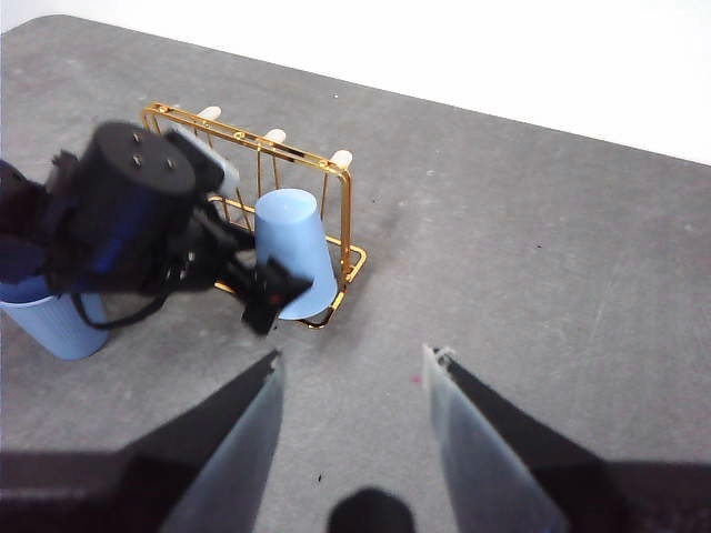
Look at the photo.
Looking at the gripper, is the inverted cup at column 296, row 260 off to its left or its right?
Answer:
left
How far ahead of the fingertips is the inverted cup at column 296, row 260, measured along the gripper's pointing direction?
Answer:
0.308 m
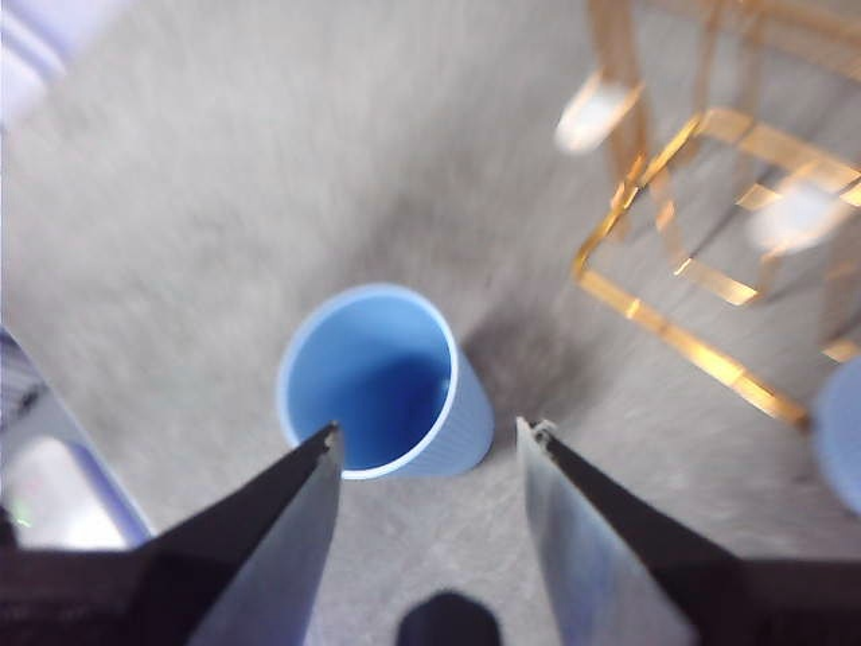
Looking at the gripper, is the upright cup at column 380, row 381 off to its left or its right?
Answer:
left
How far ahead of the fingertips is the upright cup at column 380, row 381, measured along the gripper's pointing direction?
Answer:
0.172 m
